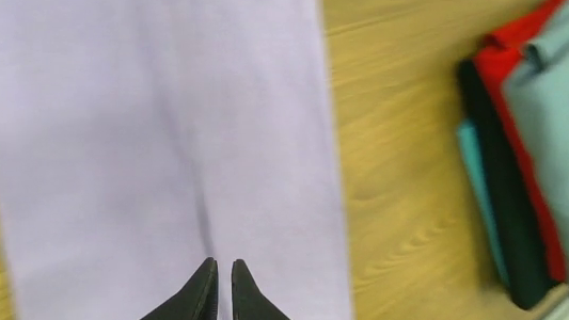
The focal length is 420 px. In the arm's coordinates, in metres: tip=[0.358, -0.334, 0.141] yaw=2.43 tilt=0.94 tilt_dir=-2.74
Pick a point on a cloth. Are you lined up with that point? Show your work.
Cloth: at (151, 88)
Spot straight below the gripper: (130, 236)
Offset right in the picture ≈ 0.014 m
Offset up in the picture ≈ 0.088 m
Picture right, in the arm's axes = (cos(yaw), sin(yaw)) = (cos(2.43), sin(2.43)) = (-0.757, 0.653)
Picture up, in the arm's axes = (-sin(yaw), cos(yaw)) = (-0.653, -0.757)
Move = offset right * picture right + offset up * picture up = 0.014 * (-0.757, 0.653) + 0.088 * (-0.653, -0.757) = (-0.068, -0.057) m
New position = tip + move = (0.358, -0.334) + (-0.068, -0.057) = (0.290, -0.391) m
Distance to move = sqrt((-0.068)^2 + (-0.057)^2) = 0.089 m
Lined up (within 0.02 m)? 0.089 >= 0.02, so no
